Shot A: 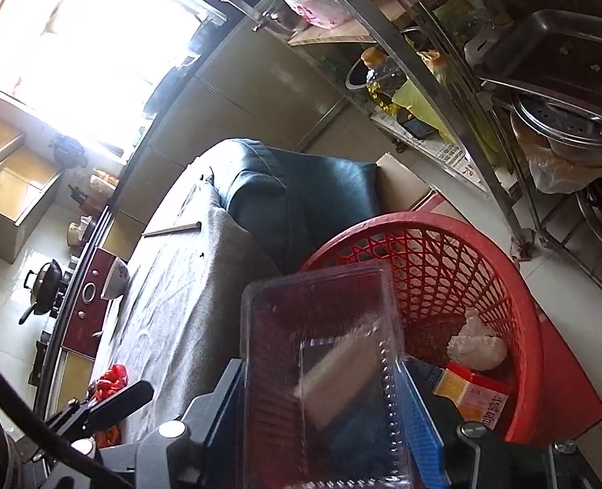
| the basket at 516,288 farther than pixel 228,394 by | 2.1 inches |
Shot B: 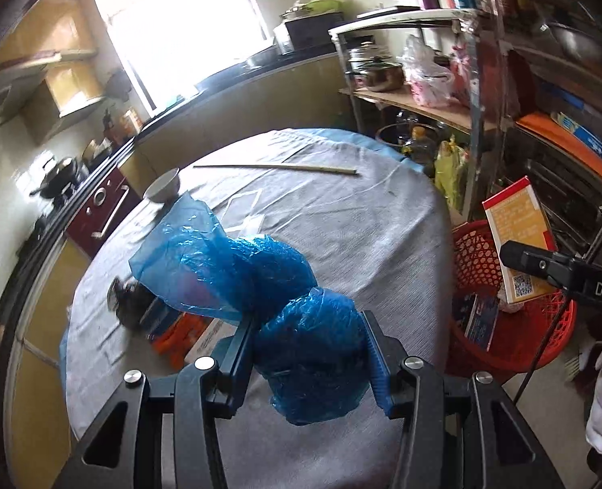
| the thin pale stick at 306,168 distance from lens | 18.2 inches |
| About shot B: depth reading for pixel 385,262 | 10.3 inches |
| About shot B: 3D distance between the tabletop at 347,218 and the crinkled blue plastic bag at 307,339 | 10.2 inches |
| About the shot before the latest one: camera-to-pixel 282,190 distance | 14.8 inches |
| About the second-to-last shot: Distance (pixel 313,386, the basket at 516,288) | 4.6 inches |
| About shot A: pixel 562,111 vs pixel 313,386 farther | pixel 562,111 |
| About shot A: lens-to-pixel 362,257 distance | 11.1 inches |
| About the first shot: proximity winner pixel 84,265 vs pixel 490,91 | pixel 490,91 |
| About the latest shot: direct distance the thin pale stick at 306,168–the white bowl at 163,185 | 16.1 inches |
